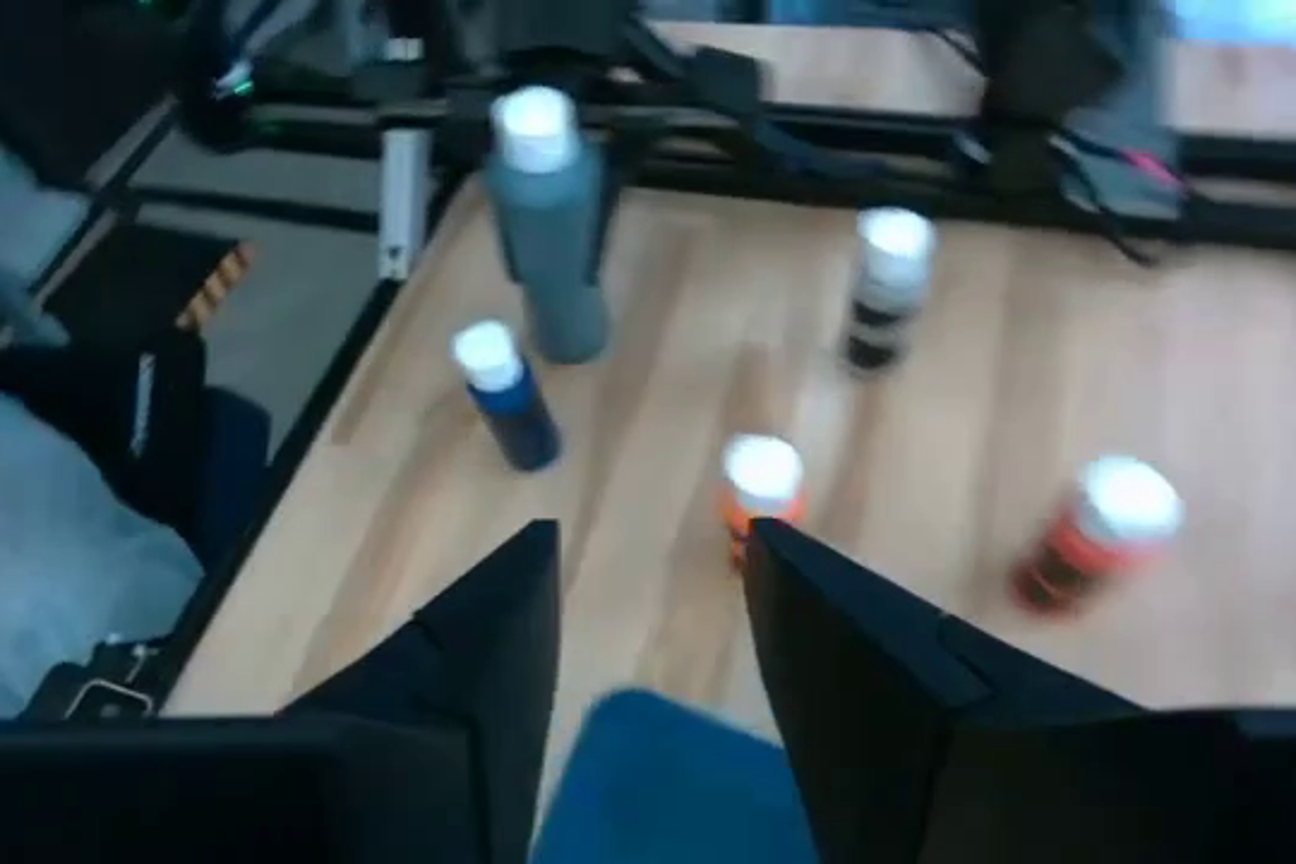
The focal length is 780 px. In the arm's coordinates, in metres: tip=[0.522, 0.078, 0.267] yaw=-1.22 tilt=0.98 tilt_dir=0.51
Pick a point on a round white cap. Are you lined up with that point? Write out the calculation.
Round white cap: at (534, 111)
Going straight down, the gripper lands at: (765, 825)
Error right in the image ≈ -0.061 m
Error up in the image ≈ 0.258 m
Image right, in the arm's axes = (cos(yaw), sin(yaw)) = (cos(-1.22), sin(-1.22)) = (0.344, -0.939)
Image up, in the arm's axes = (-sin(yaw), cos(yaw)) = (0.939, 0.344)
Move = error right × image right + error up × image up = -0.061 × (0.344, -0.939) + 0.258 × (0.939, 0.344) = (0.221, 0.146) m
Target = tip + move = (0.522, 0.078) + (0.221, 0.146) = (0.743, 0.224) m
Distance to move = √(0.221² + 0.146²) = 0.265 m
Lined up (within 0.02 m)? 0.265 ≥ 0.02, so no
